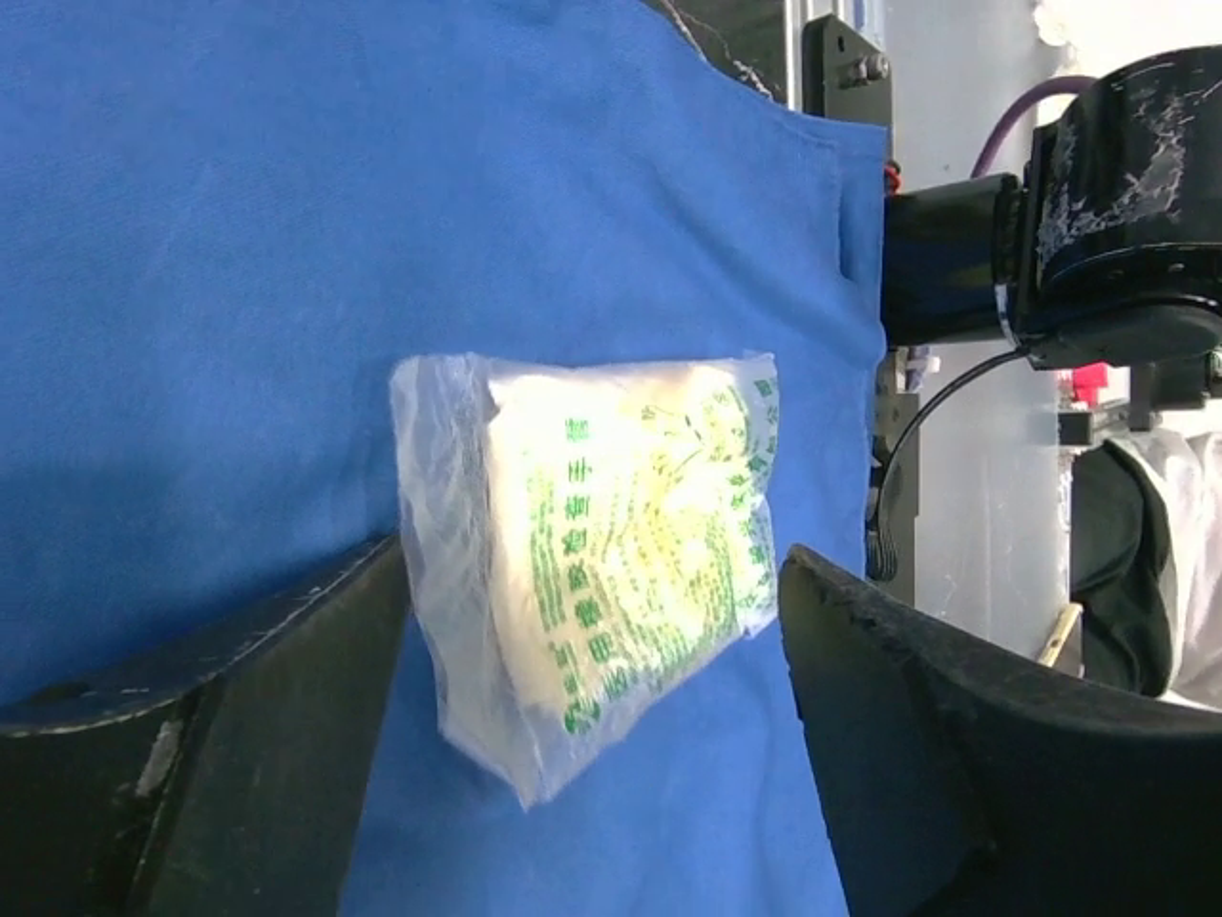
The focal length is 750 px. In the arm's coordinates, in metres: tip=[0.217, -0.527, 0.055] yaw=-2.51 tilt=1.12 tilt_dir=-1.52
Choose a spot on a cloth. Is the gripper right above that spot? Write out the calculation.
Cloth: at (270, 201)
Going straight down, the gripper lands at: (549, 553)
Offset right in the image ≈ -0.053 m
Offset up in the image ≈ 0.063 m
Image right, in the arm's axes = (cos(yaw), sin(yaw)) = (cos(-2.51), sin(-2.51)) = (-0.807, -0.590)
Image up, in the arm's axes = (-sin(yaw), cos(yaw)) = (0.590, -0.807)
Move = offset right · image right + offset up · image up = -0.053 · (-0.807, -0.590) + 0.063 · (0.590, -0.807) = (0.080, -0.020) m
Goal = tip + move = (0.217, -0.527) + (0.080, -0.020) = (0.297, -0.547) m
Distance to move = √(0.080² + (-0.020)²) = 0.082 m
Lined up (within 0.02 m)? 0.082 ≥ 0.02, so no
